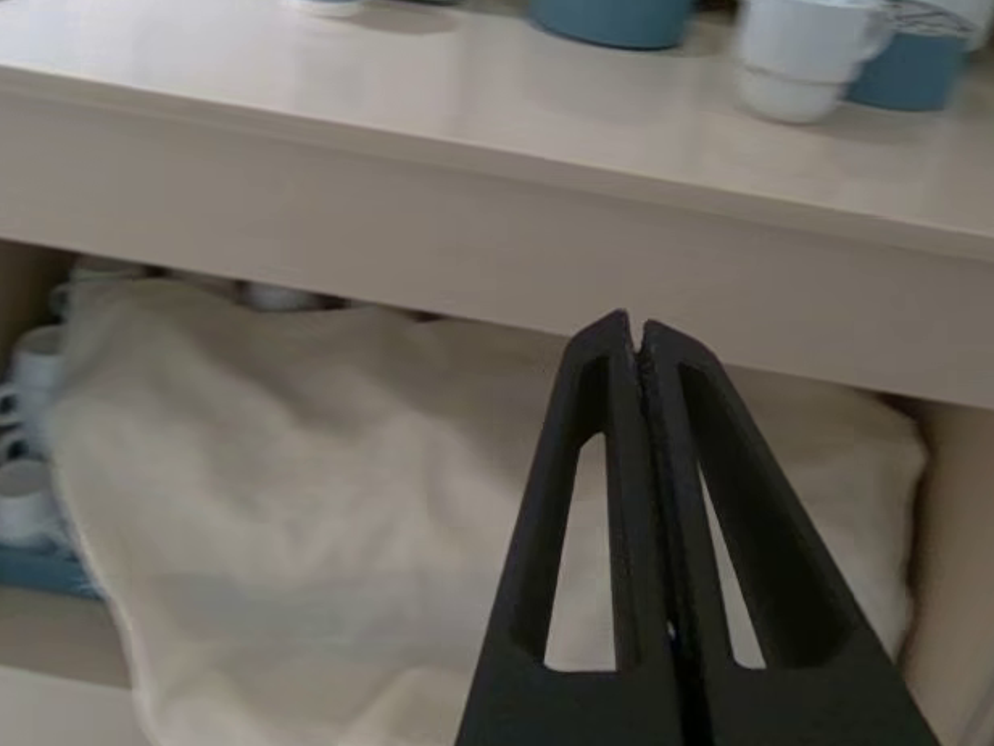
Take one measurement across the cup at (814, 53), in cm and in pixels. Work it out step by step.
True size ≈ 7.5 cm
Endpoints: (737, 31), (861, 67)
Size in pixels = √((861 - 737)² + (67 - 31)²) = 129 px
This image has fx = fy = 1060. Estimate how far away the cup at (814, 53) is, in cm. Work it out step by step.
Distance from the camera = focal length · true size / size in pixels = 1060 · 7.5 / 129 = 61.6 cm
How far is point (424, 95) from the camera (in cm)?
59.1
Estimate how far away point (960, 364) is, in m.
0.583
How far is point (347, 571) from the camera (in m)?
0.838
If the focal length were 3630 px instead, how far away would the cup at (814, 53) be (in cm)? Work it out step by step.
Distance from the camera = focal length · true size / size in pixels = 3630 · 7.5 / 129 = 211.0 cm
